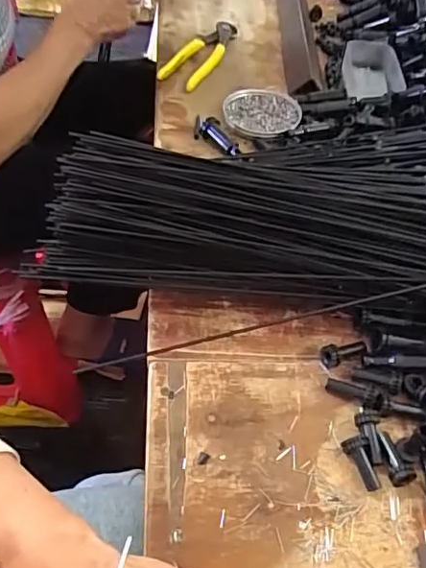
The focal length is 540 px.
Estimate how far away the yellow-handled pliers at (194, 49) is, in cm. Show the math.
Edges: (158, 83), (227, 22)
Actual size across the line of sight ≈ 12.3 cm
Size in pixels = √((227 − 158)² + (83 − 22)²) = 92 px
Distance = focal length × actual size / size in pixels = 540 × 12.3 / 92 = 72.2 cm
